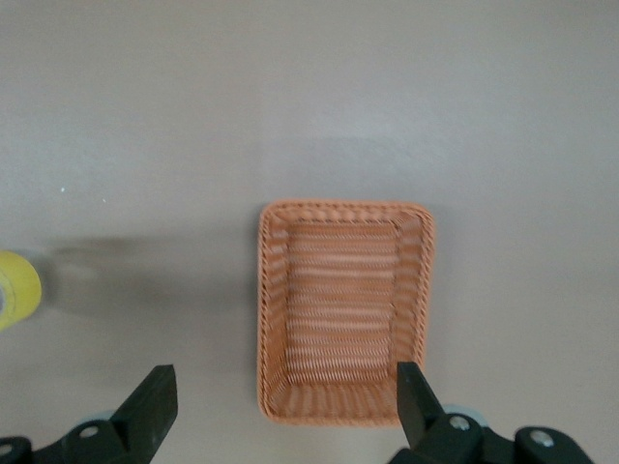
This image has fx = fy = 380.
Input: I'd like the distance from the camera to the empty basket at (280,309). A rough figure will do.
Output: About 59 centimeters
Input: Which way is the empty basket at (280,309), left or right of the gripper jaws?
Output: Left
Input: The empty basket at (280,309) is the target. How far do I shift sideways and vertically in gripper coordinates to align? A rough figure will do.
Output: Left: 3 centimeters; down: 11 centimeters
